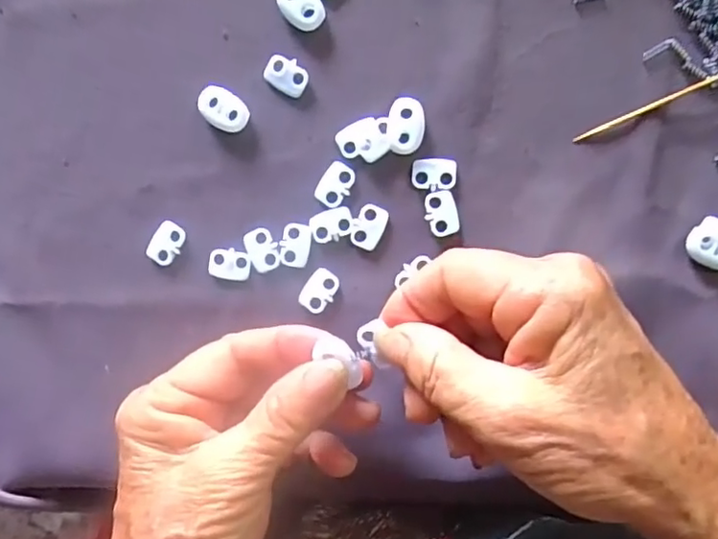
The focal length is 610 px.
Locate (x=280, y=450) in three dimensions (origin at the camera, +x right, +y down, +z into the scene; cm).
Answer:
(-2.7, 6.3, 21.5)

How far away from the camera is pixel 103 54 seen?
0.881 feet

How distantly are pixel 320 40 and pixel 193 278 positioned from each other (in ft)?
0.38

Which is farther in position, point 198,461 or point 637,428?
point 198,461

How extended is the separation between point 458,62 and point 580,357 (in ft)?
0.46

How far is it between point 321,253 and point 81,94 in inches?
5.01

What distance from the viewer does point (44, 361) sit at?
0.28 metres

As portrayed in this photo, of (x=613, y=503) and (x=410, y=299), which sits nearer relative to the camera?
(x=613, y=503)

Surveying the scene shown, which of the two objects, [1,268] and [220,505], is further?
[1,268]

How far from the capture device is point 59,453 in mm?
286

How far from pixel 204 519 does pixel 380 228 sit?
13.1cm

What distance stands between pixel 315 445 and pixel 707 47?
0.724ft

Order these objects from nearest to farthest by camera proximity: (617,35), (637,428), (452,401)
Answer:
(637,428) < (452,401) < (617,35)

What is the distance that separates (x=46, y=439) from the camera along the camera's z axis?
0.29 m

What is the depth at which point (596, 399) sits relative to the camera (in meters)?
0.17

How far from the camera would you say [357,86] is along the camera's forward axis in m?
0.26

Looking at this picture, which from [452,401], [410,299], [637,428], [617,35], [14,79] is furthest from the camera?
[14,79]

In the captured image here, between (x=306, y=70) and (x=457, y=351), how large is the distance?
139 mm

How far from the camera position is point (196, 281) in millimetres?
275

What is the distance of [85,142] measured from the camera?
0.28m

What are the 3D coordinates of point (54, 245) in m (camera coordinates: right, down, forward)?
(-0.138, -0.011, 0.281)

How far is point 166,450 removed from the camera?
0.723 feet

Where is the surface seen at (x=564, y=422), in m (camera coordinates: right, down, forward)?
(0.058, 0.043, 0.172)
